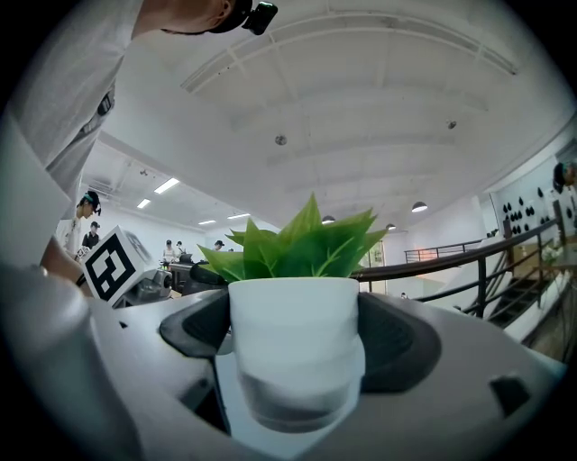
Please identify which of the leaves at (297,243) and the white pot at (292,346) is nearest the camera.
The white pot
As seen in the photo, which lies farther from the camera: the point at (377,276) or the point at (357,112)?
The point at (357,112)
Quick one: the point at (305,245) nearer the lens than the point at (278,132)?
Yes
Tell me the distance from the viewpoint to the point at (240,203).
2.79m
